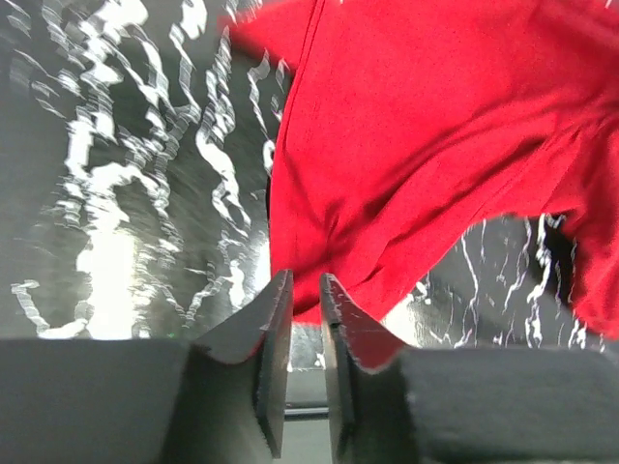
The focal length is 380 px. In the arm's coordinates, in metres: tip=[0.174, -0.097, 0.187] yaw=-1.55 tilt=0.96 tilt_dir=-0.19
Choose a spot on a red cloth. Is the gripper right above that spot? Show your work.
Red cloth: pixel (439, 116)
Going straight down, the gripper lands at: (249, 271)
Offset right in the image ≈ 0.175 m
Offset up in the image ≈ 0.148 m
Image right, in the arm's axes = (cos(yaw), sin(yaw)) = (cos(-1.55), sin(-1.55)) = (0.021, -1.000)
Image up, in the arm's axes = (-sin(yaw), cos(yaw)) = (1.000, 0.021)
Move = offset right * image right + offset up * image up = 0.175 * (0.021, -1.000) + 0.148 * (1.000, 0.021) = (0.152, -0.172) m
Target = tip + move = (0.174, -0.097) + (0.152, -0.172) = (0.326, -0.269) m
Distance to move = sqrt(0.152^2 + (-0.172)^2) = 0.230 m
Lined up (within 0.02 m)? 0.230 >= 0.02, so no
